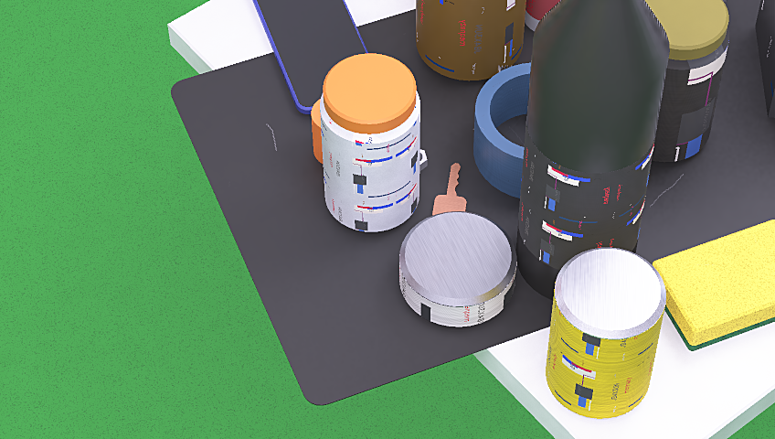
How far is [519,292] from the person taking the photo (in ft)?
4.455

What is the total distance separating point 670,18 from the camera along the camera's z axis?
1340 millimetres

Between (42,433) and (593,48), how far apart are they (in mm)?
1060

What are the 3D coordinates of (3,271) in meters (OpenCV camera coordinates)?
(-0.447, 0.060, 2.151)

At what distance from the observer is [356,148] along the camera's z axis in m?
1.308

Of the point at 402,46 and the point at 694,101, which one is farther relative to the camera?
the point at 402,46

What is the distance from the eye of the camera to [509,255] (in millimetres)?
1335

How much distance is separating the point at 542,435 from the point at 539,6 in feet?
2.185

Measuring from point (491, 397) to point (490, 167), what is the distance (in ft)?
2.236

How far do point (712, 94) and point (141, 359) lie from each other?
0.905 metres

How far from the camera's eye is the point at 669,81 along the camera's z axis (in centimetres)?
134.9

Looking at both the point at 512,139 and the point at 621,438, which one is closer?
the point at 621,438

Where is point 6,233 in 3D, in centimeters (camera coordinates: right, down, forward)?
(-44.9, 1.7, 218.4)

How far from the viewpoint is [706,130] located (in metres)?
1.416

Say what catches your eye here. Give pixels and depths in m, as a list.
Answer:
- key (451, 197): 1.407 m

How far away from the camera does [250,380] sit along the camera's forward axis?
2059mm

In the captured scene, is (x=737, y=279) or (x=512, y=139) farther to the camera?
(x=512, y=139)

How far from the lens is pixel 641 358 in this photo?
1239 mm
